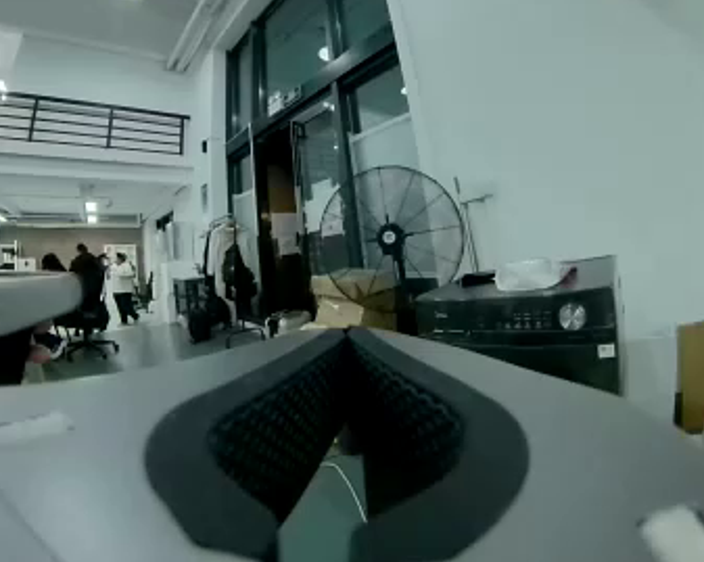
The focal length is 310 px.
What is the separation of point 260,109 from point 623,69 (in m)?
3.963

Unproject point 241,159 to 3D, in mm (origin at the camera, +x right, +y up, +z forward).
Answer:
(-1652, 1708, 4243)

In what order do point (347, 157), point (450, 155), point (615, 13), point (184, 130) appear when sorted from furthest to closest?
point (184, 130) → point (347, 157) → point (450, 155) → point (615, 13)

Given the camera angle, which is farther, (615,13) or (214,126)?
(214,126)

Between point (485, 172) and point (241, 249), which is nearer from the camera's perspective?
point (485, 172)

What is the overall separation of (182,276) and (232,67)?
350.4 centimetres

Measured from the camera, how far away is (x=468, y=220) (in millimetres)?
1640

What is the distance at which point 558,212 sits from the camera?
1.304 metres

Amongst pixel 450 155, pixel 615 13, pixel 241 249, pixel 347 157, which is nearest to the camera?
pixel 615 13

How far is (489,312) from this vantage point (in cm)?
87.5

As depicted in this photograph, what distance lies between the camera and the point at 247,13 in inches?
130.07

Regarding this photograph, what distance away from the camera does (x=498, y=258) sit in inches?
61.95

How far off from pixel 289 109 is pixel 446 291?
2824 mm

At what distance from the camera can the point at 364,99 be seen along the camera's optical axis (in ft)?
8.143

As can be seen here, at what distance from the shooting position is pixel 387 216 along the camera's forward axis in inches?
68.33

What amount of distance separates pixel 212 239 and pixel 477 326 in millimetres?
3413

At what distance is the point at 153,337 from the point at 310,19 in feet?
15.187

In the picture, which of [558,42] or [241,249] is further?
[241,249]

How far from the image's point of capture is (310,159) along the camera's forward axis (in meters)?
3.032

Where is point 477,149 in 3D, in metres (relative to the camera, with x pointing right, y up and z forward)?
(0.677, 0.667, 1.505)

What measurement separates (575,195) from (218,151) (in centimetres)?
456.4

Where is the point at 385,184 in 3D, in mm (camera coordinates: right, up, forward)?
(188, 524, 1688)

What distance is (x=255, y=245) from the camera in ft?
12.720
